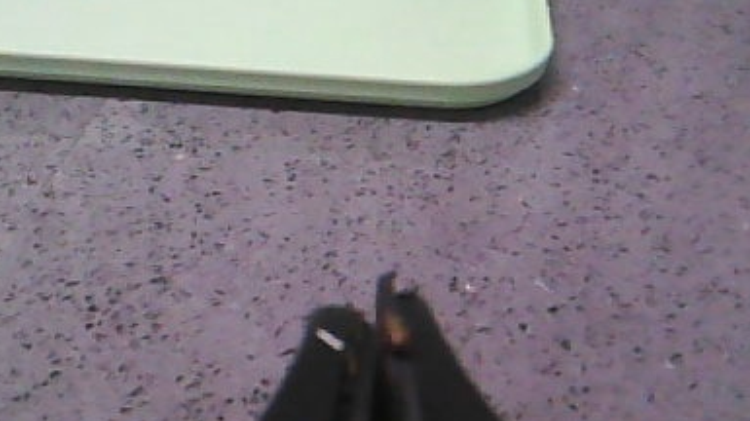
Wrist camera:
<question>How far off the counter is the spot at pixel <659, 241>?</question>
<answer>Approximately 0.0 centimeters</answer>
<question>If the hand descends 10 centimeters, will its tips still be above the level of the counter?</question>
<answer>No</answer>
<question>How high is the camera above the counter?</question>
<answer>Approximately 15.2 centimeters</answer>
